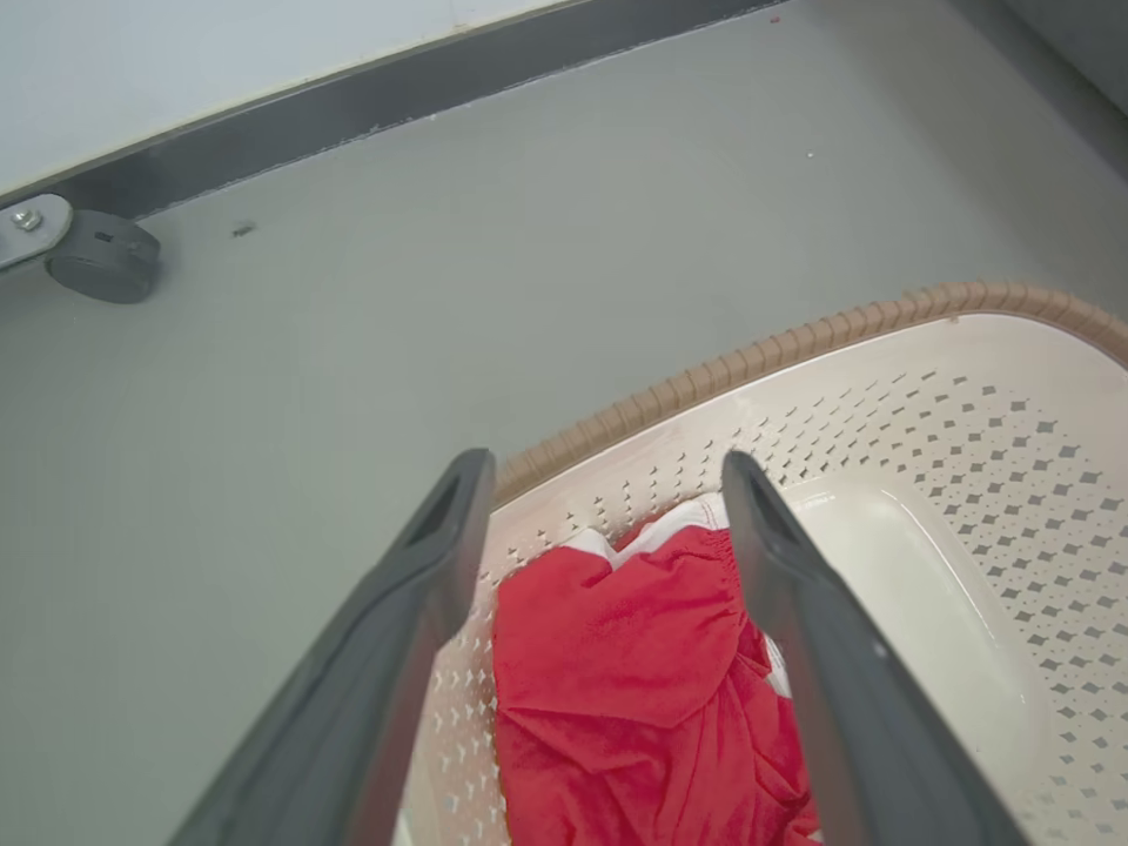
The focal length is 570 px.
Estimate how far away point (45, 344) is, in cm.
40.8
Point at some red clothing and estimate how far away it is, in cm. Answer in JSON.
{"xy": [623, 682], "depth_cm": 24.6}
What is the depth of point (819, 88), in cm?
45.5
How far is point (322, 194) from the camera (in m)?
0.440
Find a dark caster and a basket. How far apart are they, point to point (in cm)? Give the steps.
Dark caster: pixel (101, 253), depth ≈ 37.7 cm
Basket: pixel (1024, 470), depth ≈ 25.1 cm
Offset in the image plane ≈ 55.5 cm
Depth offset = 37.7 − 25.1 = 12.6 cm
Straight-line distance = √(offset in the image plane² + depth offset²) = √(55.5² + 12.6²) = 56.9 cm
